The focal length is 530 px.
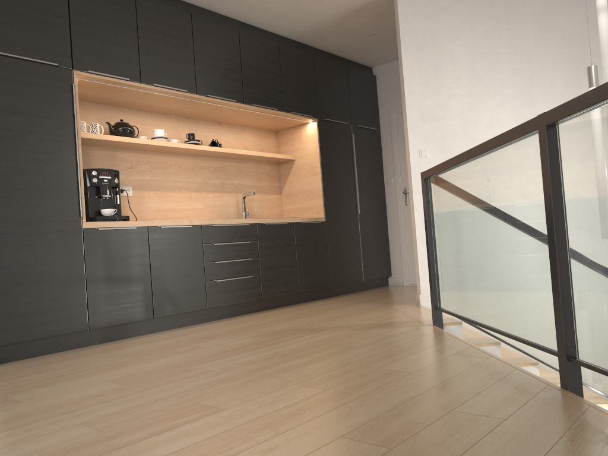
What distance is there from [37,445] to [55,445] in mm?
71

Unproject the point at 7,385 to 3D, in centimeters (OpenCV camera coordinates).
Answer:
(-147, 78, 262)

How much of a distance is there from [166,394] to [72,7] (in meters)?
2.83

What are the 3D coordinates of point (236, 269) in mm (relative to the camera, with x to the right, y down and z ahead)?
(-590, 358, 4573)

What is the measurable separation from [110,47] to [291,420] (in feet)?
10.3

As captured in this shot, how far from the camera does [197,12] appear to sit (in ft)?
14.9

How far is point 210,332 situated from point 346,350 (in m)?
1.31

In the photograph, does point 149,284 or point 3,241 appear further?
point 149,284

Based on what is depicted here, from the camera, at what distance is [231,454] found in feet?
5.00

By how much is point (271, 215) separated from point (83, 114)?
2226 mm

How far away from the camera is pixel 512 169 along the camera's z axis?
2.23m

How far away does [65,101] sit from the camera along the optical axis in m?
3.55

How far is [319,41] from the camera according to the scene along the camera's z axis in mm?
5552

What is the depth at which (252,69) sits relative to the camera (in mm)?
4906

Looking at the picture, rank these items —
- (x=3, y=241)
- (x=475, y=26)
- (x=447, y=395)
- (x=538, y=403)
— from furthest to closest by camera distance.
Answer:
(x=475, y=26)
(x=3, y=241)
(x=447, y=395)
(x=538, y=403)

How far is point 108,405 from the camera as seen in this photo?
2.12 meters

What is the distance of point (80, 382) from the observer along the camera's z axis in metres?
2.55

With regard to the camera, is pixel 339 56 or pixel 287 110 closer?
pixel 287 110

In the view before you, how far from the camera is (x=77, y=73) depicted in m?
3.63

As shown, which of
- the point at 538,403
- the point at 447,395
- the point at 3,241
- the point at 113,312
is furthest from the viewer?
the point at 113,312

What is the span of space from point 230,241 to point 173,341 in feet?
3.96

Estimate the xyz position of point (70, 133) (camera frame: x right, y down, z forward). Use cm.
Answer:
(-158, -64, 357)

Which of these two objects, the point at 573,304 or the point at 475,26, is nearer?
the point at 573,304
